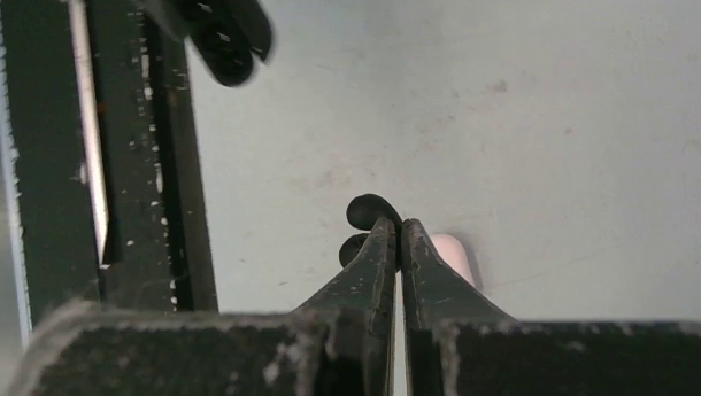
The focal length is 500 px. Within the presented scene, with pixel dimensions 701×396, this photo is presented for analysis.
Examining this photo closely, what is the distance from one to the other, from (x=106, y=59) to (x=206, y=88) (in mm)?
89

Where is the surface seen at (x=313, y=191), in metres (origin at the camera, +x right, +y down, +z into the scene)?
(-0.031, -0.007, 0.432)

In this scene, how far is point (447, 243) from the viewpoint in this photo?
407mm

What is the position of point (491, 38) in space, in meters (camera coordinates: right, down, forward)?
(0.125, -0.141, 0.421)

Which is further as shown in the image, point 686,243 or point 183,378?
point 686,243

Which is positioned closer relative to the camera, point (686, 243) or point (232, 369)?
point (232, 369)

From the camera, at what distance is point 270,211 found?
434 millimetres

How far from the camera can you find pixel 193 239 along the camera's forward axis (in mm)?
446

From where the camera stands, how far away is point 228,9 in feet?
0.78

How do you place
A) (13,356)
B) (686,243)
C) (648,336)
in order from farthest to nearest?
(13,356) → (686,243) → (648,336)

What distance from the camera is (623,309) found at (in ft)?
1.37

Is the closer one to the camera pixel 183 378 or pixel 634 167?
pixel 183 378

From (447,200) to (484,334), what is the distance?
39.9 cm

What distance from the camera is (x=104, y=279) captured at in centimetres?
44.1

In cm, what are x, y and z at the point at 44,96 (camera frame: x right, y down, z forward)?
(-25.9, -8.7, 44.1)

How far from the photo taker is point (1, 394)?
447 mm

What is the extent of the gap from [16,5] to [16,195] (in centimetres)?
16.3

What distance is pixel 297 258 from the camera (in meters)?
0.43

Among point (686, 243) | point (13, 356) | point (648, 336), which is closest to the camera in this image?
point (648, 336)

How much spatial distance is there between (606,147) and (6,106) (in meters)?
0.52

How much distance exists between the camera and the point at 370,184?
0.43m

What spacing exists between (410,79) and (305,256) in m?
0.18

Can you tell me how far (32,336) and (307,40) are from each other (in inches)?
13.32
